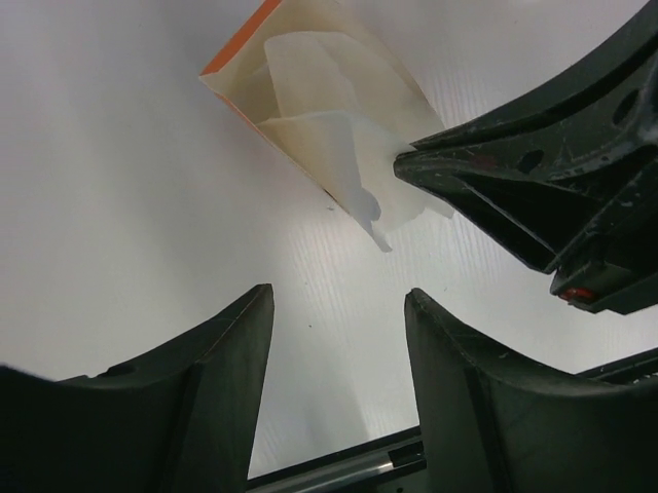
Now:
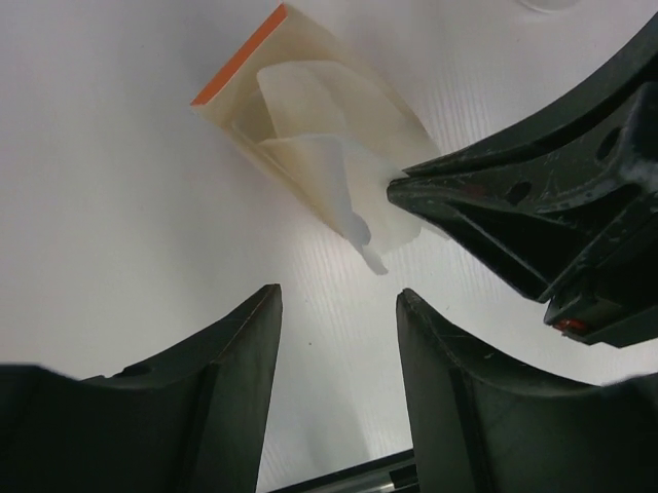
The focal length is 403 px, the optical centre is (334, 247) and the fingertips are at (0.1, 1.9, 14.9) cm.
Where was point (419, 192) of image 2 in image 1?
[427, 165]
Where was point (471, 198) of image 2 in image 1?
[481, 169]
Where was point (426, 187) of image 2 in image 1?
[434, 160]
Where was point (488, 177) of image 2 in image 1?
[499, 147]
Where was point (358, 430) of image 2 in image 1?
[357, 411]
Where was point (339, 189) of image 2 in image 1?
[346, 166]
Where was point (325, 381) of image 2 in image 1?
[324, 363]
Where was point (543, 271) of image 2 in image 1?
[551, 241]
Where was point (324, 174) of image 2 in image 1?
[331, 151]
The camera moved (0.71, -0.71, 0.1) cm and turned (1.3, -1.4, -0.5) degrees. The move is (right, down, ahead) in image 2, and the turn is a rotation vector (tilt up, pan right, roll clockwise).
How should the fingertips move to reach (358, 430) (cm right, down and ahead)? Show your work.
In image 1: (357, 411)
Lens distortion: small
With the camera's turn undone = (357, 411) rotated by (-1.3, 1.4, 0.5) degrees = (366, 422)
Disparity in x = 366 - 358 = 8 px, too small to triangulate
Depth by eye: about 34.8 cm
Right of the camera: about 2.1 cm
Down from the camera: about 16.0 cm
Offset = (right, down, depth) - fingertips = (2.1, 16.0, 34.8) - (0.1, 1.9, 14.9) = (2.0, 14.1, 19.9) cm
If I closed now, would that point be between the fingertips? no
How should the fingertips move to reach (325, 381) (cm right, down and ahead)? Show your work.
In image 1: (324, 363)
Lens distortion: small
With the camera's turn undone = (324, 363) rotated by (-1.3, 1.4, 0.5) degrees = (333, 373)
Disparity in x = 333 - 325 = 8 px, too small to triangulate
Depth by eye: about 33.2 cm
Right of the camera = (x - centre x) * depth / focal length = (325 - 334) * 33.2 / 403 = -0.7 cm
Down from the camera = (y - centre y) * depth / focal length = (381 - 247) * 33.2 / 403 = 11.0 cm
Offset = (right, down, depth) - fingertips = (-0.7, 11.0, 33.2) - (0.1, 1.9, 14.9) = (-0.8, 9.1, 18.3) cm
If I closed now, would that point be between the fingertips? no
